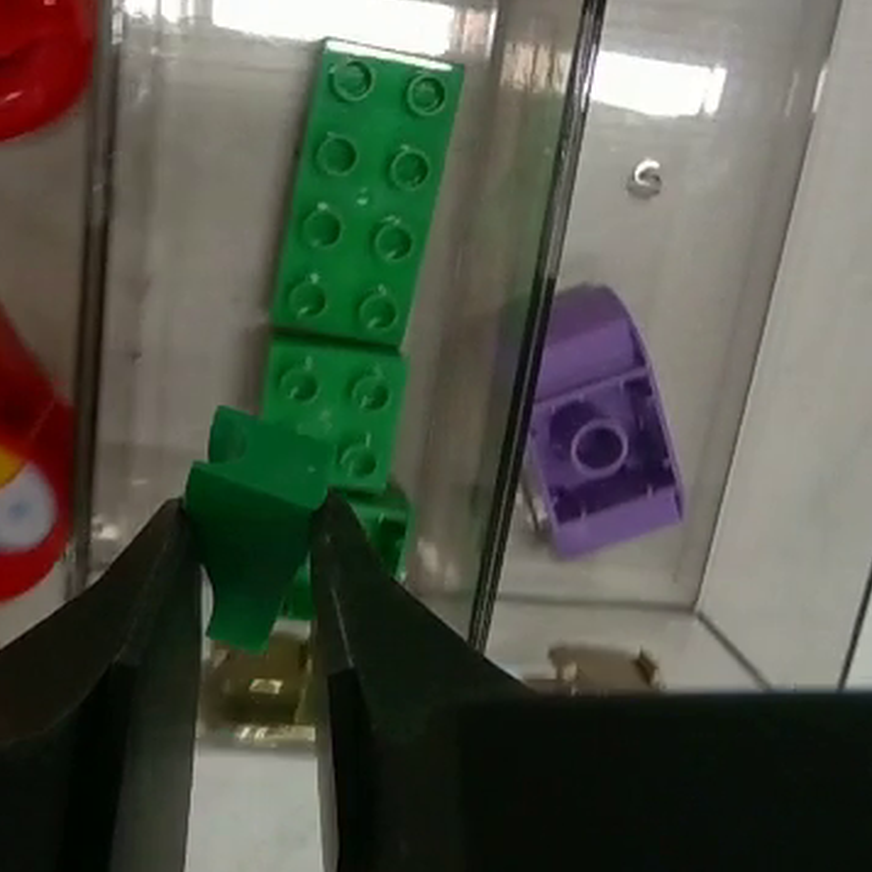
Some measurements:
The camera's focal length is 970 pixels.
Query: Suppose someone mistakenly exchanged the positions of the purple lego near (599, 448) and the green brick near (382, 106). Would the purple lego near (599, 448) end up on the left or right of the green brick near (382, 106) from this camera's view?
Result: left
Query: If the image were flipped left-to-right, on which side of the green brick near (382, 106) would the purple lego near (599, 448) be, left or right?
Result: left
